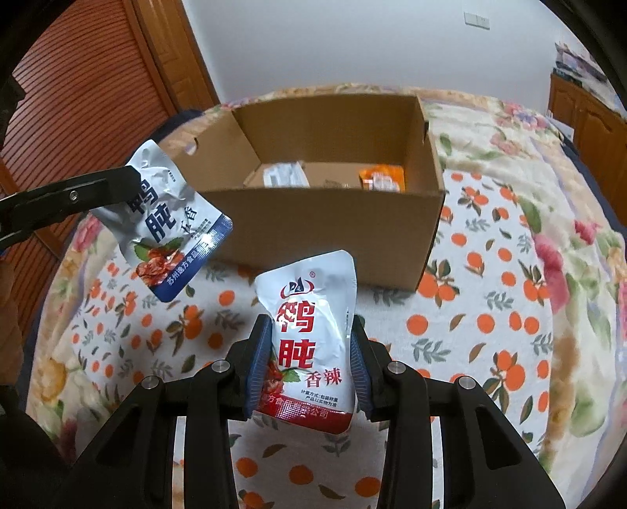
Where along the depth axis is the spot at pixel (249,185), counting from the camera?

I'd say 0.40 m.

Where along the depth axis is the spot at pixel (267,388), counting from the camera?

I'd say 0.11 m.

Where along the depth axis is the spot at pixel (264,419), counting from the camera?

I'd say 0.18 m.

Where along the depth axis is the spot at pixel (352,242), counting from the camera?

I'd say 0.19 m.

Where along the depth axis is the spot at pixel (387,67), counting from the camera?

I'd say 1.13 m.

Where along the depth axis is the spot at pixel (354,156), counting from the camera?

I'd say 0.36 m.

